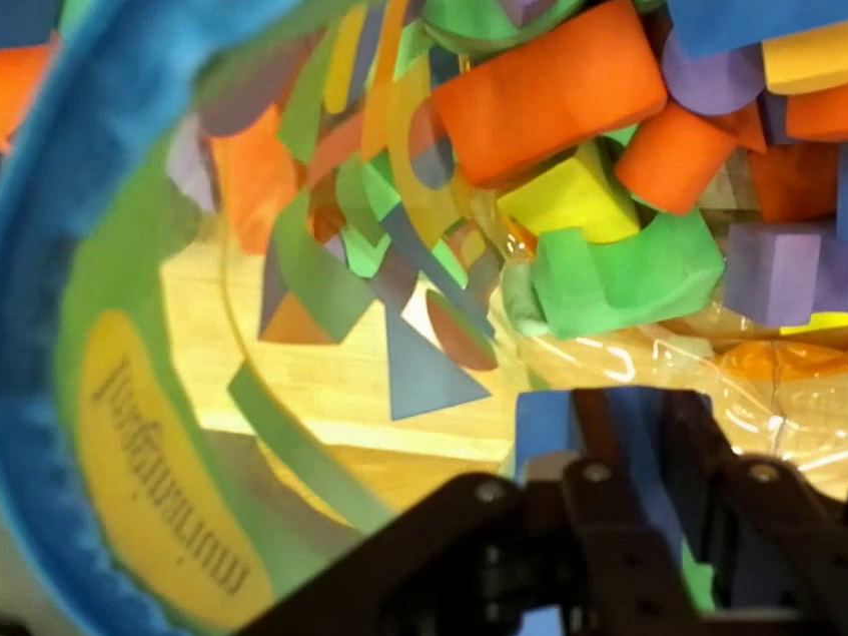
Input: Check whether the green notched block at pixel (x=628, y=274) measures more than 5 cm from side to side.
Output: no
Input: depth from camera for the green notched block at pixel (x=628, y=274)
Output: about 31.3 cm
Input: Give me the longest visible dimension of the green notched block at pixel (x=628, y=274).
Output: about 8.4 cm
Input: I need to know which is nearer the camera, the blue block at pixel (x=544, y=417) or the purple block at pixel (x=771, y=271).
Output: the blue block
